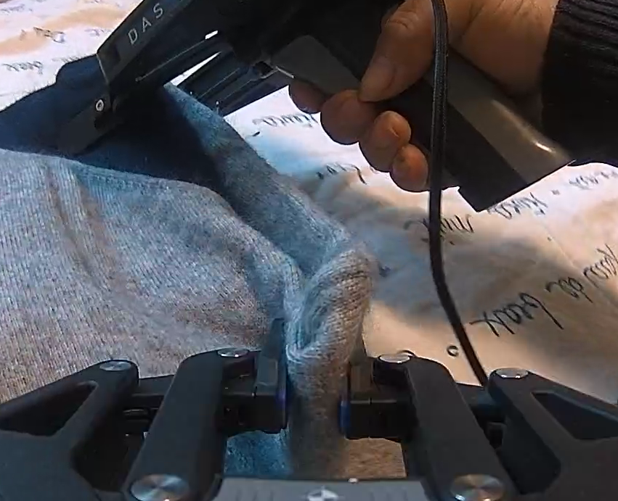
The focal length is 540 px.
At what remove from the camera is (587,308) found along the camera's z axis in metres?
0.236

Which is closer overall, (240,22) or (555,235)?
(240,22)

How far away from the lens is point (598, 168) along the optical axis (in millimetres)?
350

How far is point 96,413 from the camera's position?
0.078 m

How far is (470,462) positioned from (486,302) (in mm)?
175

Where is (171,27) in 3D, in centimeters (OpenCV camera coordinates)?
(-5.2, -8.3, 18.7)

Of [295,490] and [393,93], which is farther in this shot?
[393,93]

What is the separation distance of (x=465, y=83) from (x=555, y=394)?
152mm

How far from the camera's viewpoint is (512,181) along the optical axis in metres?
0.203

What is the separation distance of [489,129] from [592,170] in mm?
195

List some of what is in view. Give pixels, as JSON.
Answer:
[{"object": "small grey knitted garment", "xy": [37, 271]}, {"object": "black cable", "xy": [436, 191]}]

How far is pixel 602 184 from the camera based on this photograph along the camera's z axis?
1.087ft

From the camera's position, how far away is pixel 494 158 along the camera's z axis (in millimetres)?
204

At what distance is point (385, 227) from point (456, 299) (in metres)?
0.057

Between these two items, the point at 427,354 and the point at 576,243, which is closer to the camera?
the point at 427,354

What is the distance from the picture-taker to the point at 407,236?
26.7 cm

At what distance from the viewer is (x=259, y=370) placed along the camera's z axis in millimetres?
108

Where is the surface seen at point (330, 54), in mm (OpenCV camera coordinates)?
(9, -82, 216)
